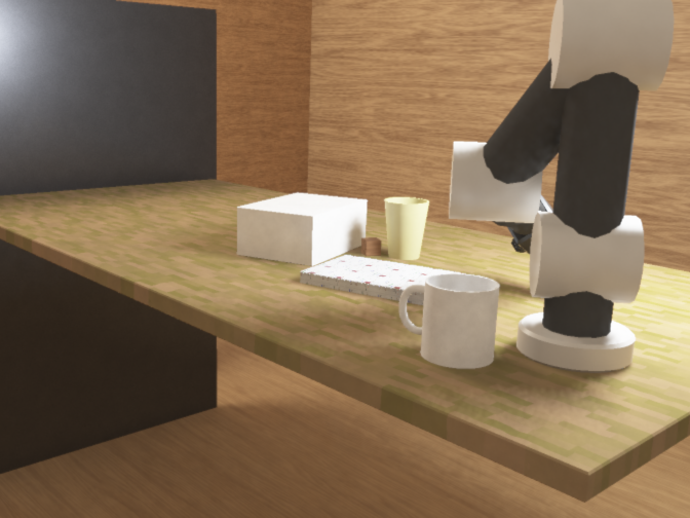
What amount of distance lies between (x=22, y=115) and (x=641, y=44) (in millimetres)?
1710

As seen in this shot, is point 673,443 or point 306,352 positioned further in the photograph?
point 306,352

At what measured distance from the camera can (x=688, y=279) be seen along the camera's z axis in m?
1.422

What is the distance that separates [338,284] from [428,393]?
1.403 feet

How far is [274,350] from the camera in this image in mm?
1006

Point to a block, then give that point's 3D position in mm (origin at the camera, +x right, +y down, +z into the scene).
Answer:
(371, 247), at (50, -23, 1507)

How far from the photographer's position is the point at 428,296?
94.5 cm

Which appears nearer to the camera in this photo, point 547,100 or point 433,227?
point 547,100

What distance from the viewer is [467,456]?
246.3 cm

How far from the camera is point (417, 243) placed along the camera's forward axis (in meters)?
1.486

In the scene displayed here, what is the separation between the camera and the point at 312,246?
1404mm

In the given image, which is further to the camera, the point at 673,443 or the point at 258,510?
the point at 258,510

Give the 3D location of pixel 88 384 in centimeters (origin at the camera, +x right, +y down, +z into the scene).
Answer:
(-79.0, 38.8, 236.7)

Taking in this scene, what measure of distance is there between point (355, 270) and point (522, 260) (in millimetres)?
387

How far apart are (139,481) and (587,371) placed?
163.5cm

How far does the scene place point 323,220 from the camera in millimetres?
1431

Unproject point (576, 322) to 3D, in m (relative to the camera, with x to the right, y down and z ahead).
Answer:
(0.280, 0.076, 0.955)

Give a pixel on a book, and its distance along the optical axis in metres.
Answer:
[370, 276], 1.273 metres

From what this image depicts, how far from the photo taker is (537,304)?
4.005 ft

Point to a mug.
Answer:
[456,319]

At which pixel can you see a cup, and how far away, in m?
(405, 226), 1.466 m
